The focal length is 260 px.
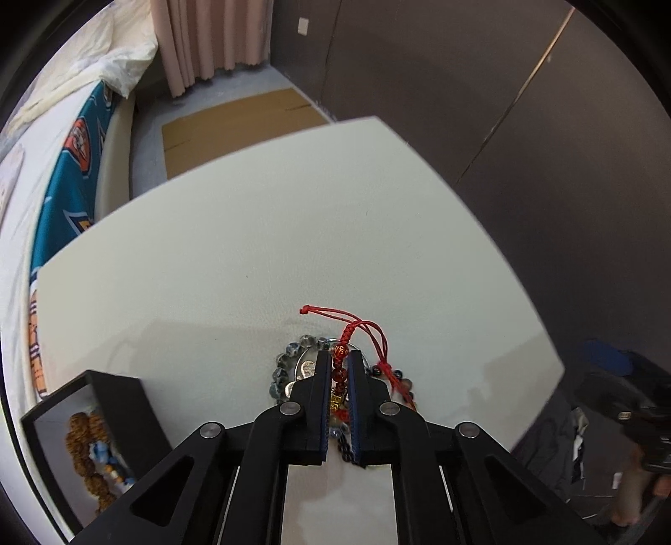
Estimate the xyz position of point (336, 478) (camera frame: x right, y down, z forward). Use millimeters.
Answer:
(-1, 119, 133)

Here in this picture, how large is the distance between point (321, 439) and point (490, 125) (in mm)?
646

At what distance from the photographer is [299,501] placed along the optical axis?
124mm

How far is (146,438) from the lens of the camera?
9.9cm

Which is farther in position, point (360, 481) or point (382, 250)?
point (382, 250)

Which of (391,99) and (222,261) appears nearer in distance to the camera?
(222,261)

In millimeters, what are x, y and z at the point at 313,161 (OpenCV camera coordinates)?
(-23, -122, 220)

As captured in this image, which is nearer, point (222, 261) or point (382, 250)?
point (222, 261)

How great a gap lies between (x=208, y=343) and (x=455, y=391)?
6.89 inches

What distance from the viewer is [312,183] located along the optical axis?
0.688 ft

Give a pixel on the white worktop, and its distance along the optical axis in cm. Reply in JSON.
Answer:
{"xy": [260, 235], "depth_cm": 18.5}

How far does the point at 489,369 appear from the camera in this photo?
17.4 cm

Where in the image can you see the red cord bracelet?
[338,358]

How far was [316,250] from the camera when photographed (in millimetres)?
188

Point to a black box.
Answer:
(122, 403)

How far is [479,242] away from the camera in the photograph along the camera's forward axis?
21.6 centimetres

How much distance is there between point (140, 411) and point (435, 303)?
0.22 m

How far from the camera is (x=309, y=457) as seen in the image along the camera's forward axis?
0.212ft

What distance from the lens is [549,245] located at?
0.42 meters

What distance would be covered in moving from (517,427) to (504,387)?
0.138 feet
